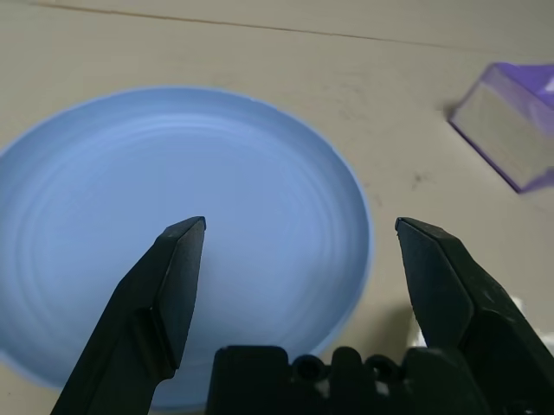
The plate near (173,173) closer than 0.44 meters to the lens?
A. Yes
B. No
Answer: A.
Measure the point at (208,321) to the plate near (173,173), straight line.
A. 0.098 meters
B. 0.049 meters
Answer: A.
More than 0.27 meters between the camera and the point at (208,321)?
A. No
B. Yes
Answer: A.
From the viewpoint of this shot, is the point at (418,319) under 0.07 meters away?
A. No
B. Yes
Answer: A.
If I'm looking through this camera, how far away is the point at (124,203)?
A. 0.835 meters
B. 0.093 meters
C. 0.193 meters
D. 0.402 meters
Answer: C.
